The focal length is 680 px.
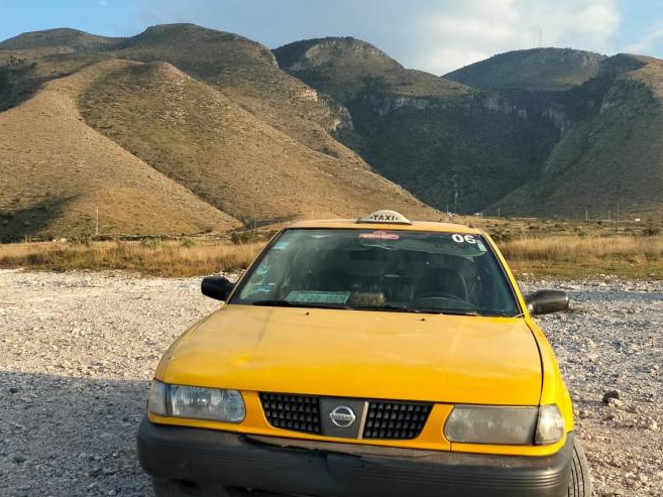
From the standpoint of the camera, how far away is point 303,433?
2905 millimetres

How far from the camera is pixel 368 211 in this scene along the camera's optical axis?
71.9 metres

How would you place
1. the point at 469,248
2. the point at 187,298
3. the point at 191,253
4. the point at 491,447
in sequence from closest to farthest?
the point at 491,447
the point at 469,248
the point at 187,298
the point at 191,253

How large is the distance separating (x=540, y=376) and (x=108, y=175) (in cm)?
6307

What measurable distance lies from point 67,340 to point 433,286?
6.07m

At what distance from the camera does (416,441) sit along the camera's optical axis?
2855 millimetres

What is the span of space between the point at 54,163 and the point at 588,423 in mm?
64291

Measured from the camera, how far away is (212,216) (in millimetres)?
61941

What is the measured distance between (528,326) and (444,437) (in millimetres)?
1229

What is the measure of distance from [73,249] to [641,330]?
71.2 ft

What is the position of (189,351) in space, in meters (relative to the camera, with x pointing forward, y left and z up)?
(3.34, 0.71, -0.51)

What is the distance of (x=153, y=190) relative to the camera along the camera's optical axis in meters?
62.5

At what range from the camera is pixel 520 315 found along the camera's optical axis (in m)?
4.08

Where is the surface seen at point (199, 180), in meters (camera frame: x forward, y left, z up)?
(70.95, 13.98, 7.10)

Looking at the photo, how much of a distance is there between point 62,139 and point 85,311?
62.1m

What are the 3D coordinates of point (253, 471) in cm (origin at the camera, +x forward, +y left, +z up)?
(286, 33, -95)

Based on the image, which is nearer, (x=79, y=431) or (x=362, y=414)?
(x=362, y=414)

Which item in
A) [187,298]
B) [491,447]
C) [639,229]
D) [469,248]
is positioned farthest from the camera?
[639,229]

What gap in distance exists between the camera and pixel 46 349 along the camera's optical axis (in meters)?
8.11

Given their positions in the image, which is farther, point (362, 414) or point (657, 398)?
point (657, 398)

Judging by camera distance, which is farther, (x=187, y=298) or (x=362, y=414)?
(x=187, y=298)

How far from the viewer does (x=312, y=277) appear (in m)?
4.52

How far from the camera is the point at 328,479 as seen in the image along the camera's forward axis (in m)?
2.81
